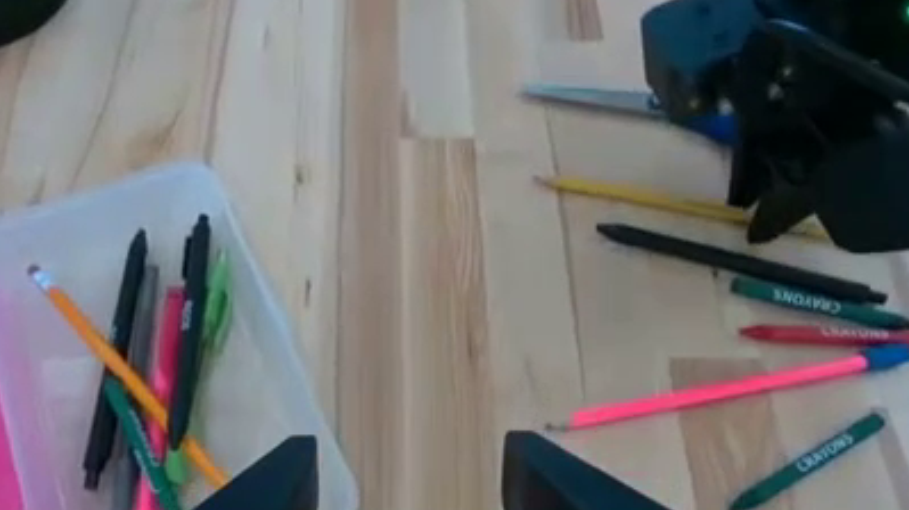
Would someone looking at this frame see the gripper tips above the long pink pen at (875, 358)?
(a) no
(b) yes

a

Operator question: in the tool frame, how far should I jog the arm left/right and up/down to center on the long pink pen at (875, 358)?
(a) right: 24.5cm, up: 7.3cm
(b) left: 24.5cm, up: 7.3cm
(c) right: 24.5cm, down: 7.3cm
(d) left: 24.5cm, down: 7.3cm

c

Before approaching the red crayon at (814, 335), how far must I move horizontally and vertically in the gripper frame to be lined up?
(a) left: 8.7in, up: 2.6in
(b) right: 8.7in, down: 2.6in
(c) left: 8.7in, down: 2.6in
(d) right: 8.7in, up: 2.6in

b

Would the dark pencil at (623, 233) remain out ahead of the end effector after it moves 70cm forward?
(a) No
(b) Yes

a

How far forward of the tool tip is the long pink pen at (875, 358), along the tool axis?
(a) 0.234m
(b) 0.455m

a

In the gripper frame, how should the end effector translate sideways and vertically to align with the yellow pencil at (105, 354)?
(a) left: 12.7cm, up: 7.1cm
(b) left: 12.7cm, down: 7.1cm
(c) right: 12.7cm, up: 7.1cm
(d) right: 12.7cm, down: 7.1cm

b

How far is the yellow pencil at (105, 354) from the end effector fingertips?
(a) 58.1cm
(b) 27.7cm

b

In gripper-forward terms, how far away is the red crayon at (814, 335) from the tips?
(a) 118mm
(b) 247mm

b

